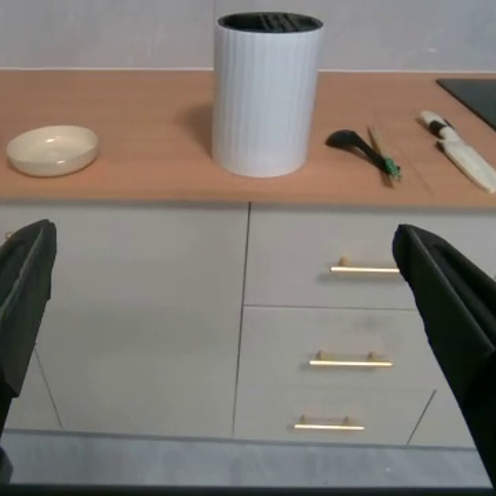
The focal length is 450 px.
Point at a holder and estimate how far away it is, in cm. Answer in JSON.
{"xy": [266, 91], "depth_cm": 54.7}
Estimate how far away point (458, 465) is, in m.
1.029
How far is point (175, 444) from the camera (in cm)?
109.2
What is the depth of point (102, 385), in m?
0.910
